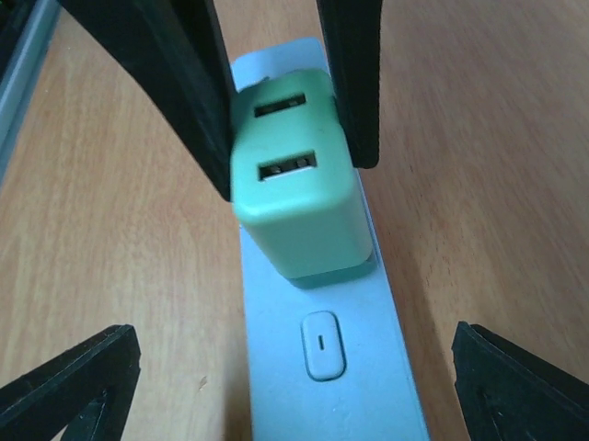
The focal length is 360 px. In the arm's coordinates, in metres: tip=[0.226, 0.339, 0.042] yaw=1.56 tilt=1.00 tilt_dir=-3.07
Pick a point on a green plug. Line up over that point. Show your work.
Green plug: pixel (299, 211)
Spot straight below the gripper: (296, 349)
Gap right in the image ≈ 0.007 m
Gap up in the image ≈ 0.017 m
Image right, in the arm's axes = (cos(yaw), sin(yaw)) = (cos(1.56), sin(1.56)) = (0.011, 1.000)
Image up, in the arm's axes = (-sin(yaw), cos(yaw)) = (-1.000, 0.011)
Move = gap right * image right + gap up * image up = 0.007 * (0.011, 1.000) + 0.017 * (-1.000, 0.011) = (-0.017, 0.007) m
New position = tip + move = (0.226, 0.339) + (-0.017, 0.007) = (0.209, 0.346) m
Length of the move = sqrt((-0.017)^2 + 0.007^2) = 0.018 m
Lined up before the move (within 0.02 m)? 0.018 < 0.02, so yes
